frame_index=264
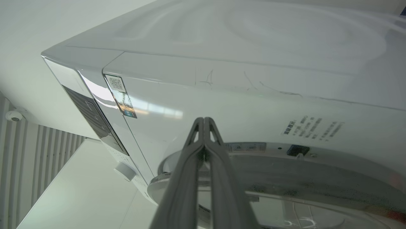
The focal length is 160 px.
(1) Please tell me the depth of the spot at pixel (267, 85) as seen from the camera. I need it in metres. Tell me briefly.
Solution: Its depth is about 0.147 m.
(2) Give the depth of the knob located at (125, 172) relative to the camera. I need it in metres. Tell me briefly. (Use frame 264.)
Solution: Close to 0.377 m.
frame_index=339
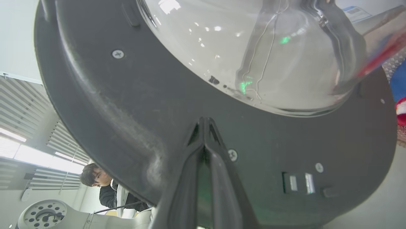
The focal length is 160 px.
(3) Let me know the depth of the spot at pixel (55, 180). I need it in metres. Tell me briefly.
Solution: Somewhere near 2.778 m.
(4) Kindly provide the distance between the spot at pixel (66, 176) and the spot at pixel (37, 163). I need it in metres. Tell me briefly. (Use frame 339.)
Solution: Around 0.769 m.
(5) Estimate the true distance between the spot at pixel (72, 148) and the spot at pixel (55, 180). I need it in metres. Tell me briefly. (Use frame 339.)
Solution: Looks like 0.610 m.
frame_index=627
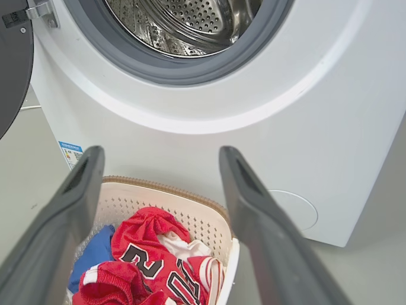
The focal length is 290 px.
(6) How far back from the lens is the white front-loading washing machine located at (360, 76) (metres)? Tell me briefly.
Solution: Depth: 0.355 m.
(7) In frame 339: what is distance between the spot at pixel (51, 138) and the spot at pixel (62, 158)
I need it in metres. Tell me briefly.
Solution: roughly 0.538 m
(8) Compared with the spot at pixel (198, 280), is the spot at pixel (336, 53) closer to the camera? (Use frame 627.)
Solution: yes
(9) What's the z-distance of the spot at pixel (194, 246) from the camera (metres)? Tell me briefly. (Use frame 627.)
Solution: About 0.533 m.
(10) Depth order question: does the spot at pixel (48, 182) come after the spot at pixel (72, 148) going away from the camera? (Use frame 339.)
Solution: no
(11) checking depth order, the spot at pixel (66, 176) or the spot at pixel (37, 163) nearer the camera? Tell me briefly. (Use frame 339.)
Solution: The spot at pixel (37, 163).
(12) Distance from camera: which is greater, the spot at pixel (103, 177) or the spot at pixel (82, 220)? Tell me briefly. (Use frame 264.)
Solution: That would be the spot at pixel (103, 177).
